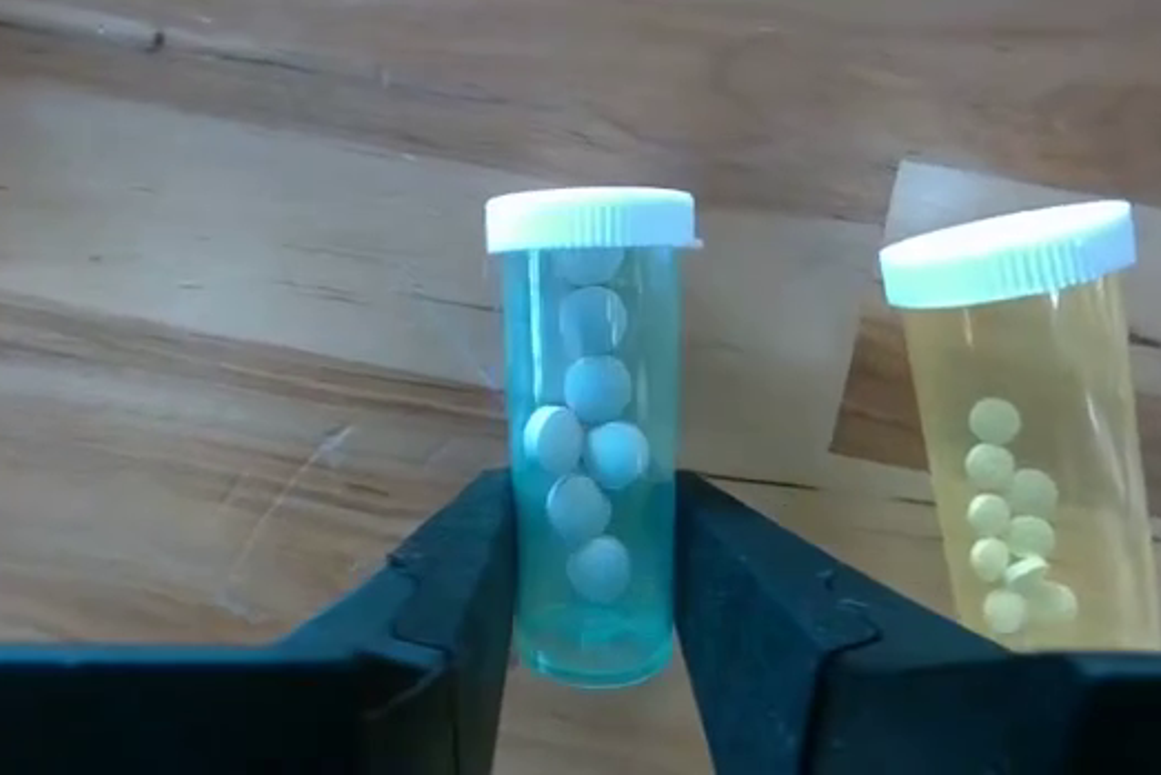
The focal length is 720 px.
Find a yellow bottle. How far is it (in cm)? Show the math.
Location: (1031, 429)
Opposite edges: (925, 438), (1137, 424)
Size in pixels = sqrt((1137 - 925)^2 + (438 - 424)^2) = 212 px
Actual size ≈ 2.9 cm
Distance = focal length * actual size / size in pixels = 720 * 2.9 / 212 = 9.8 cm
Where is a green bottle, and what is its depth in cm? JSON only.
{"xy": [584, 429], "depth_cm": 9.1}
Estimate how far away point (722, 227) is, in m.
0.103
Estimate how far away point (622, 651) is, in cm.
9.4
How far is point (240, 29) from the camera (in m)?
0.104
